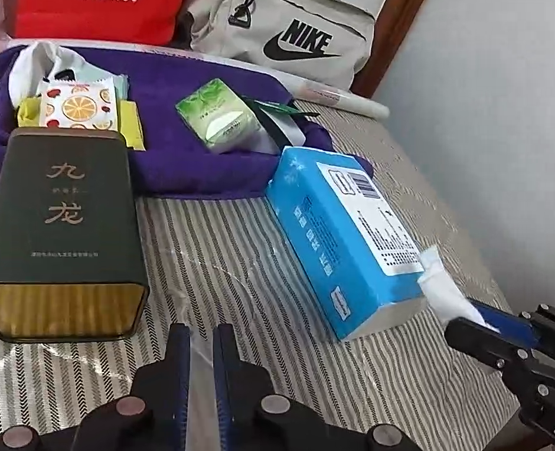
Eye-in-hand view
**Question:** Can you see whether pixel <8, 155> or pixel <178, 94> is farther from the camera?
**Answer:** pixel <178, 94>

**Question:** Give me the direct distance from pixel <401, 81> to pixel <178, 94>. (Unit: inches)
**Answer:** 22.4

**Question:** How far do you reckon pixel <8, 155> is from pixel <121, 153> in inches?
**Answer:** 2.7

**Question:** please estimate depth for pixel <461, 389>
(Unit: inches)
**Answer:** 11.5

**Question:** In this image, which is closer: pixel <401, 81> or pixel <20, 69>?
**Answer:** pixel <20, 69>

